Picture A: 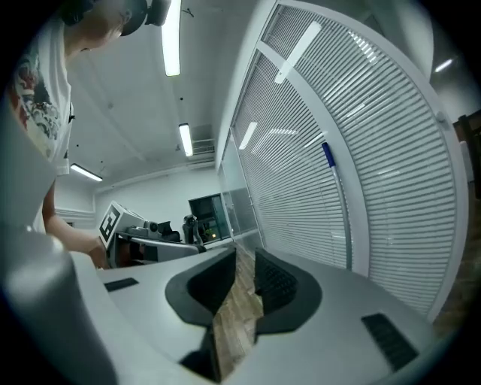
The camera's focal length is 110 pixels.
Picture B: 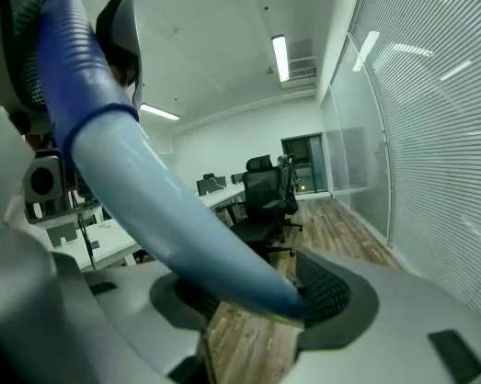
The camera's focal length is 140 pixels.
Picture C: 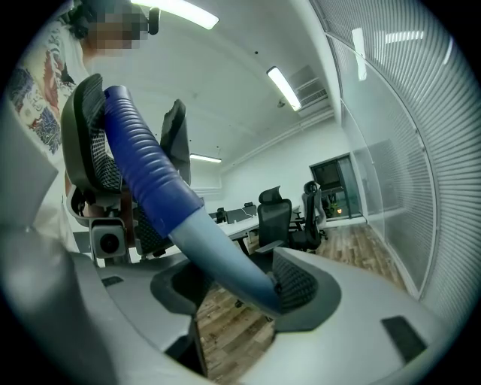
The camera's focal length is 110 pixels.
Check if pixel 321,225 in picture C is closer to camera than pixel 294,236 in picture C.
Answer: no
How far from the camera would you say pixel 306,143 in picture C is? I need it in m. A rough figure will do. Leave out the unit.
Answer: 2.9
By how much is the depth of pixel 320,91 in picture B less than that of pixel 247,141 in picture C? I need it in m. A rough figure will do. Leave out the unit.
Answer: 1.6
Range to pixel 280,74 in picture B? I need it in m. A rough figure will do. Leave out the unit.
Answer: 2.1
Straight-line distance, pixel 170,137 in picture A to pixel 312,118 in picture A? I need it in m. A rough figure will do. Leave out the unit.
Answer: 3.6
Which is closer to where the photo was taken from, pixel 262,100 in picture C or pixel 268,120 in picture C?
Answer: pixel 262,100 in picture C
